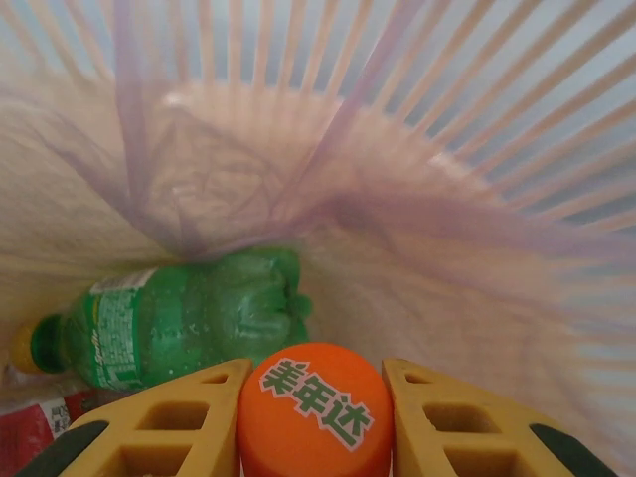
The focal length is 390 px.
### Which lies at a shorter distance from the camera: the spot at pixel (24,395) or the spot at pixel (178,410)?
The spot at pixel (178,410).

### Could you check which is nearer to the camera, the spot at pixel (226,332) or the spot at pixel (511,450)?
The spot at pixel (511,450).

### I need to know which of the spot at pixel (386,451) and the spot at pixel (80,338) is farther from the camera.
The spot at pixel (80,338).

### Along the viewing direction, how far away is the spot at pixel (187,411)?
About 6.8 cm.

